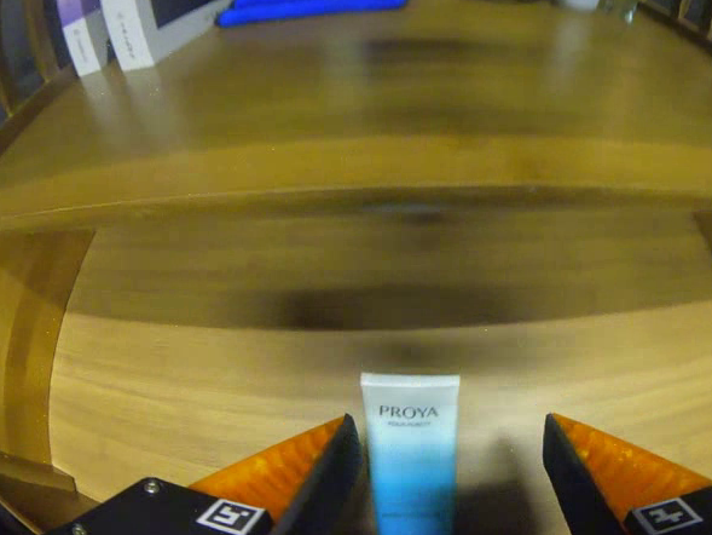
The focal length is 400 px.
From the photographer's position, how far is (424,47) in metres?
0.163

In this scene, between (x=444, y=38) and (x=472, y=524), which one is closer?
(x=472, y=524)

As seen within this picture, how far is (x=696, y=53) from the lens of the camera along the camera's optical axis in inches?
6.64

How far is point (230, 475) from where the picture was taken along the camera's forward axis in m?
0.101

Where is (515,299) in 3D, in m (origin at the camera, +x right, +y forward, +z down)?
(0.088, 0.207, 0.021)

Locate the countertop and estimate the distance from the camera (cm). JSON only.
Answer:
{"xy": [392, 119], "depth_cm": 12.5}

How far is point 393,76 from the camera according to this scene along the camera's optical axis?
145 millimetres

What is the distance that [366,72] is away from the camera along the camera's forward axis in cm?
15.0

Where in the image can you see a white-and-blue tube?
[411,471]

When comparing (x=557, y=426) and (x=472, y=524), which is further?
(x=472, y=524)

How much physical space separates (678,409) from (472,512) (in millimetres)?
129

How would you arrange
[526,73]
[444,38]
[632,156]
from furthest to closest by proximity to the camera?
[444,38]
[526,73]
[632,156]

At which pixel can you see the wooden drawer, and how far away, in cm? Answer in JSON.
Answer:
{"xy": [149, 386], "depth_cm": 20.9}

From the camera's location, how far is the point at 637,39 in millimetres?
177

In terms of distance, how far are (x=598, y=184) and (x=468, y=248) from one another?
13.4 cm

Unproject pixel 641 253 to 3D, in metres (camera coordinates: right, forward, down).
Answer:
(0.184, 0.209, -0.010)

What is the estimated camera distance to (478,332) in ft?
0.656

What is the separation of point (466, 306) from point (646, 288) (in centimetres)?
11.7

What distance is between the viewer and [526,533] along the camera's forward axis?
5.40 inches

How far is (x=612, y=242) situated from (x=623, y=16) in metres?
0.243
